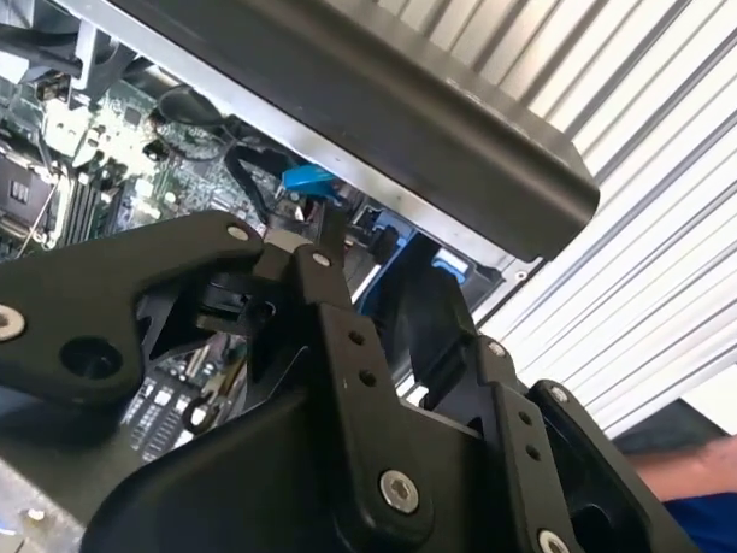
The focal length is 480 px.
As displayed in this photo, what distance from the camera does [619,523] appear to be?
83mm

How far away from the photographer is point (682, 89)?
0.306 meters

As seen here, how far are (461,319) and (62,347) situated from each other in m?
0.091

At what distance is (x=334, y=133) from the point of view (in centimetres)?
17.9

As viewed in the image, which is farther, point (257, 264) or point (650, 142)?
point (650, 142)

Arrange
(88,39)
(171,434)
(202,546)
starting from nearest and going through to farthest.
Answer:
(202,546) → (88,39) → (171,434)

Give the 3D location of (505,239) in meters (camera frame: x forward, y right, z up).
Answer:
(0.192, 0.056, 0.015)

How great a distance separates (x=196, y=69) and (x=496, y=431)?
162 millimetres

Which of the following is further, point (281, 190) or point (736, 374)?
point (736, 374)

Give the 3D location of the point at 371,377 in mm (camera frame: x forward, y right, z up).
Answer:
(80, 1, -17)

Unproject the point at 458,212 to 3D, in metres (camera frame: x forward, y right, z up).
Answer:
(0.189, 0.036, 0.025)

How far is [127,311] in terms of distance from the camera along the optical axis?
0.231ft

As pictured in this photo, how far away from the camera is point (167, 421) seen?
518 millimetres

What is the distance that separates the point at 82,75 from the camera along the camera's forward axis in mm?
191

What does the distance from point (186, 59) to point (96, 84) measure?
6.0 centimetres

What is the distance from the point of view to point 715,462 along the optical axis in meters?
0.619

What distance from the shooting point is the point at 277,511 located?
60 millimetres

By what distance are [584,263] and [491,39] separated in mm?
191

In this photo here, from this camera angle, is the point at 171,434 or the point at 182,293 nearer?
the point at 182,293

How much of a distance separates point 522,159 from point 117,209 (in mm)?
341

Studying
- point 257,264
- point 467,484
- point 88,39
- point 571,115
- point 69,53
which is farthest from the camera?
point 571,115

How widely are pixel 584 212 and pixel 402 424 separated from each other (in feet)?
0.477

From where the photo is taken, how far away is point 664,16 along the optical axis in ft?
0.932
